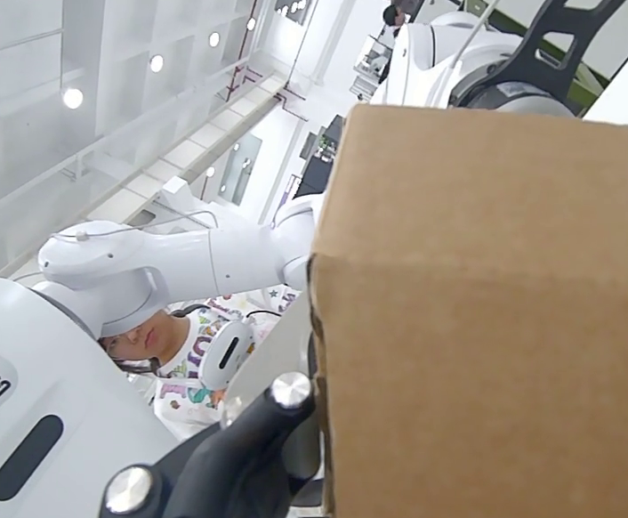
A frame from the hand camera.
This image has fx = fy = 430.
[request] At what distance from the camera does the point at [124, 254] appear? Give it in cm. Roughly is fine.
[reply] 53 cm
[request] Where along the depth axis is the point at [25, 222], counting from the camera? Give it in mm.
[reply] 4802 mm
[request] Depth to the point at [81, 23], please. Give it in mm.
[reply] 4493 mm
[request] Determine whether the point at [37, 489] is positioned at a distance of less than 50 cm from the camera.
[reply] Yes
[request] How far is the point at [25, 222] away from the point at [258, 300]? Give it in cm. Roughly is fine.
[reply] 482 cm
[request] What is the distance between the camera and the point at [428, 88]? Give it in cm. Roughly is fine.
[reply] 25 cm
